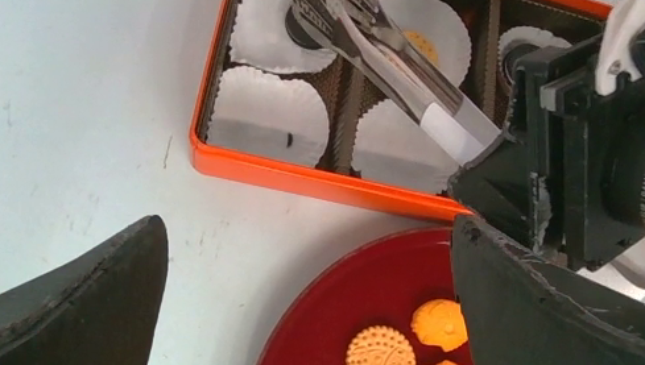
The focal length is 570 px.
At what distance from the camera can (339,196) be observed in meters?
0.416

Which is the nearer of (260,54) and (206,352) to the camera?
(206,352)

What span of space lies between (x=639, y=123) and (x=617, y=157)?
0.049 ft

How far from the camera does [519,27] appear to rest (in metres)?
0.490

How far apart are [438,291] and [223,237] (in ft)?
0.539

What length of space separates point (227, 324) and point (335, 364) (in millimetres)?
80

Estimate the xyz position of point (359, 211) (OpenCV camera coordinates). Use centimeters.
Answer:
(2.8, 2.2, 43.7)

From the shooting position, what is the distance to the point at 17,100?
405 millimetres

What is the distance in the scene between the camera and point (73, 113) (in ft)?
1.348

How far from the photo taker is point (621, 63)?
211mm

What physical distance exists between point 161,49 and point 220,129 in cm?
8.4

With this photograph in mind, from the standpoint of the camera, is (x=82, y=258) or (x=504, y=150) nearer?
(x=82, y=258)

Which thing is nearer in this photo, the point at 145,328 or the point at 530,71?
the point at 145,328

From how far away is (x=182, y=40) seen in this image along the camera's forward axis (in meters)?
0.443

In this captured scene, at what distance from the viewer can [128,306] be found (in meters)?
0.118

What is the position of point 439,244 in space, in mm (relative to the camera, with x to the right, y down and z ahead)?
(87, 46, 426)

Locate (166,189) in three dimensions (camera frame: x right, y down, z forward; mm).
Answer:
(-113, 5, 411)

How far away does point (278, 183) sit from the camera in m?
0.406

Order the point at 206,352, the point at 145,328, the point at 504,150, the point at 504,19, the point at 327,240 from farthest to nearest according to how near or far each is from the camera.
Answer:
1. the point at 504,19
2. the point at 327,240
3. the point at 206,352
4. the point at 504,150
5. the point at 145,328

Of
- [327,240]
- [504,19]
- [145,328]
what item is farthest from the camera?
[504,19]

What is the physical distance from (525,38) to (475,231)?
0.410m

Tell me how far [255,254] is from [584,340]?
0.346 metres

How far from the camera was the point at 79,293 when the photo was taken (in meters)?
0.095
